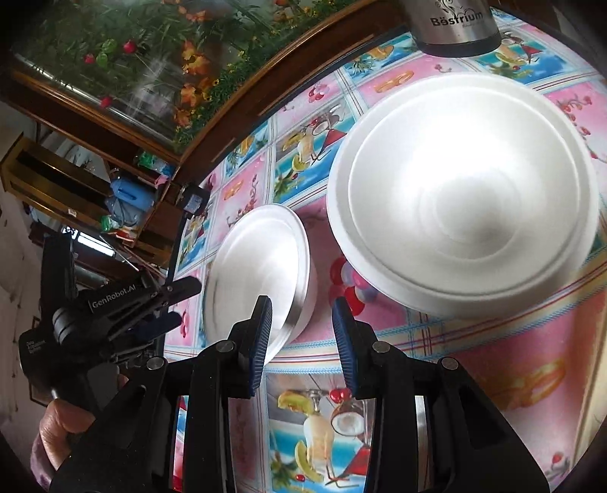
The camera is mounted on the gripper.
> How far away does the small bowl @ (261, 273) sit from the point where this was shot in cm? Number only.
20.6
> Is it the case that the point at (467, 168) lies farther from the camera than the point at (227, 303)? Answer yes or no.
No.
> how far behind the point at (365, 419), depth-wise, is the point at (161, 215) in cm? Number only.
124.3
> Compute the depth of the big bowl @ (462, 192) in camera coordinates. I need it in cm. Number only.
12.3
